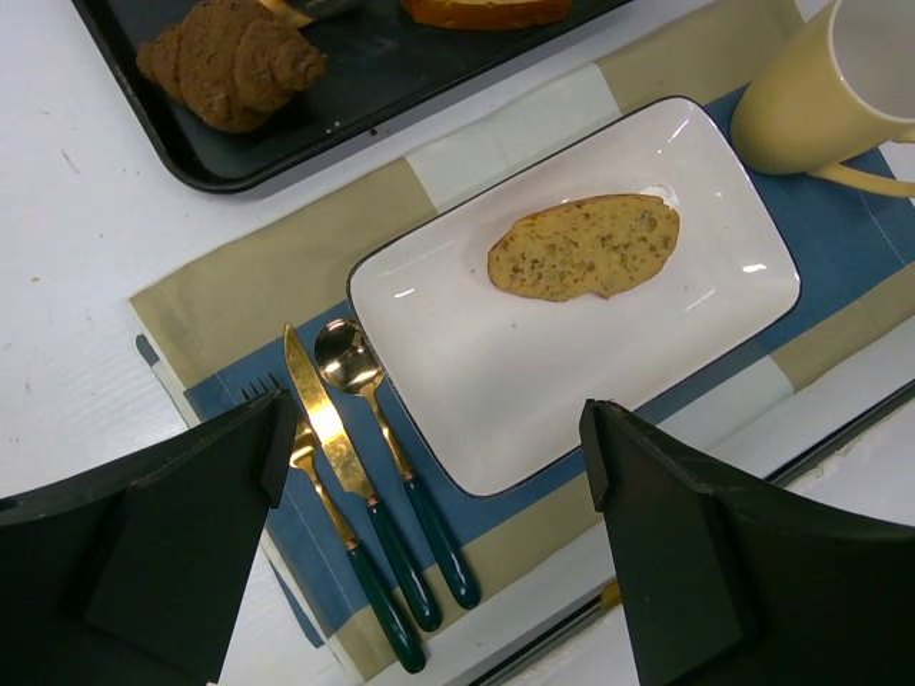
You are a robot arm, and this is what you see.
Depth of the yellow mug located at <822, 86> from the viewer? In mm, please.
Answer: 284 millimetres.
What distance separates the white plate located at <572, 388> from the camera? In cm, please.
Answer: 33.8 centimetres.
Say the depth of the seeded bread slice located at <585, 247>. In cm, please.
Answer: 31.9 centimetres.
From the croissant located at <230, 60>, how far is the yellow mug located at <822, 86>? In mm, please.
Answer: 306 millimetres.
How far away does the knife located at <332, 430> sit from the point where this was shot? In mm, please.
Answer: 327 millimetres.
